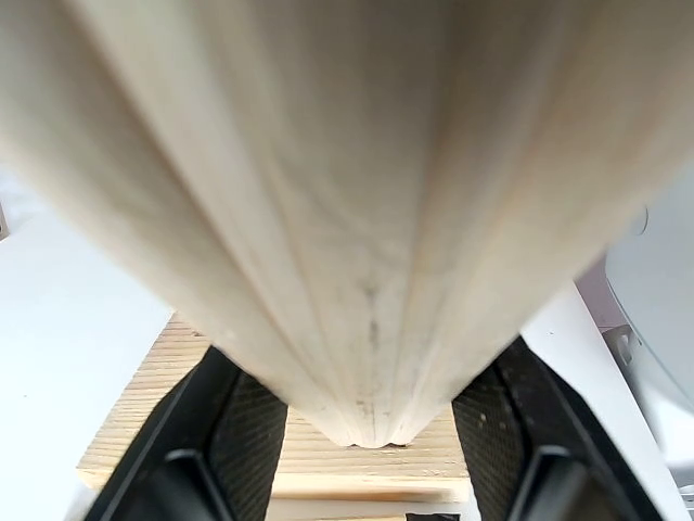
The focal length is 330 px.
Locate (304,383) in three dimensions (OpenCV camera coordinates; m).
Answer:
(-0.011, 0.021, 0.068)

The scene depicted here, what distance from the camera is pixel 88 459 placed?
20.5 cm

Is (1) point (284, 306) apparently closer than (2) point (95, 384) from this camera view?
Yes

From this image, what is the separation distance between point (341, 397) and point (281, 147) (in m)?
0.052

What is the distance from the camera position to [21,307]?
372mm

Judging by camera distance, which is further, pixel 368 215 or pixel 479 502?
pixel 479 502

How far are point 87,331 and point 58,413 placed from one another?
9.3 cm

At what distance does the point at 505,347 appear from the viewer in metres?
0.066

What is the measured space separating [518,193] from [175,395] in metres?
0.066

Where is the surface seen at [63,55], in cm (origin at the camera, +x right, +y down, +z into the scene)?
(-3.3, -2.5, 3.6)

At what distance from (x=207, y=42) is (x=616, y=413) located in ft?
0.917

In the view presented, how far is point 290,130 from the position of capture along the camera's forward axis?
38 millimetres

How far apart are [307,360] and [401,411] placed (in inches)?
1.15

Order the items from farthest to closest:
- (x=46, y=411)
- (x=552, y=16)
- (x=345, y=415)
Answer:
(x=46, y=411), (x=345, y=415), (x=552, y=16)

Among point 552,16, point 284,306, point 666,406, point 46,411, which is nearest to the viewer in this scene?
point 552,16

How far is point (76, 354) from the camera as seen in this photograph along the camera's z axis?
31.1cm

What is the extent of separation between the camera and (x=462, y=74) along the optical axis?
3.5 centimetres

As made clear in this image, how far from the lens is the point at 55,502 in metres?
0.213

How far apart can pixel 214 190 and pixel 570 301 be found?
0.318 meters

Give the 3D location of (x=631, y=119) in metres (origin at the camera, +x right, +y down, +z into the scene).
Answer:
(0.033, -0.019, 0.039)

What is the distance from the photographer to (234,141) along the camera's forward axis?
39 mm

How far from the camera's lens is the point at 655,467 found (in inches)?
7.38

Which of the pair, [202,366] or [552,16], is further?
[202,366]
